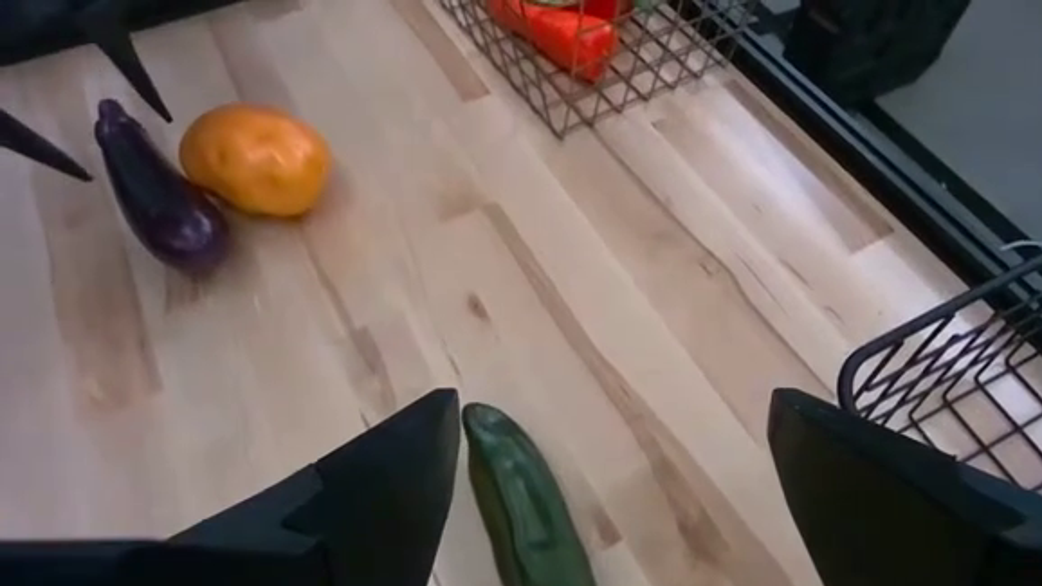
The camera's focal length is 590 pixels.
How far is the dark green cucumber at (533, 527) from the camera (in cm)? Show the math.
Actual size ≈ 3.8 cm
Opposite edges: (491, 542), (568, 515)
Size in pixels = √((568 - 491)² + (542 - 515)²) = 82 px
Distance from the camera = focal length × actual size / size in pixels = 590 × 3.8 / 82 = 27.3 cm
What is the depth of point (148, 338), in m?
0.33
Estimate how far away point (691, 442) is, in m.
0.31
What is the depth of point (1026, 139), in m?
1.62
